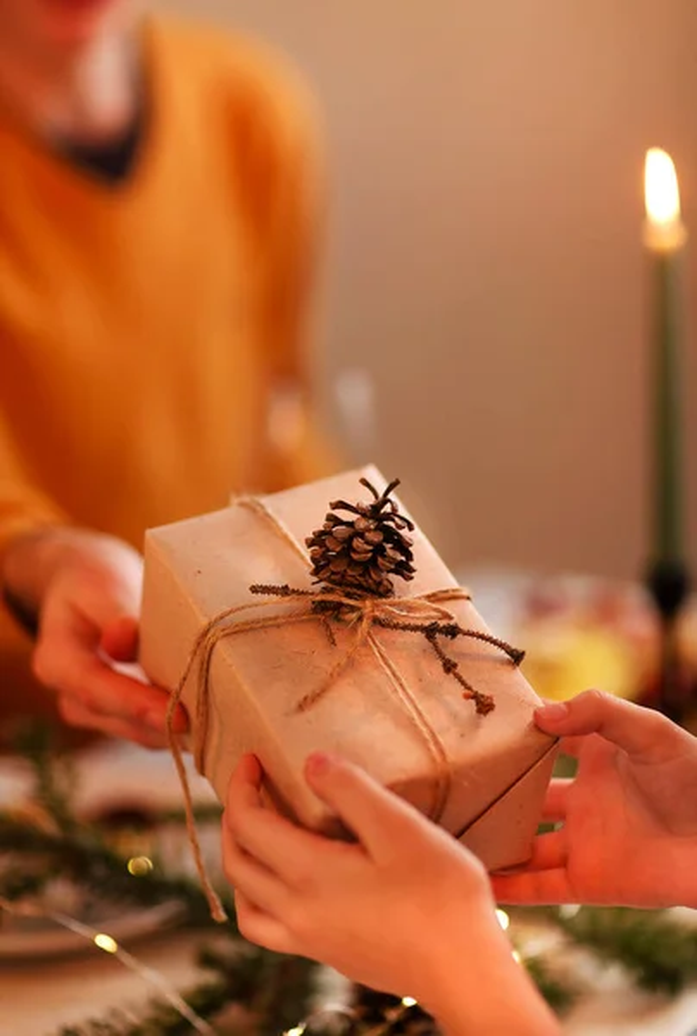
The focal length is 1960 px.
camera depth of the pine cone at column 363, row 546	30 inches.
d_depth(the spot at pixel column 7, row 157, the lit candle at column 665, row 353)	14 inches.
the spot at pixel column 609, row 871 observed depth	31 inches.
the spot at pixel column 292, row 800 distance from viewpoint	28 inches.
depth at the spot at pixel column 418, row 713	29 inches.
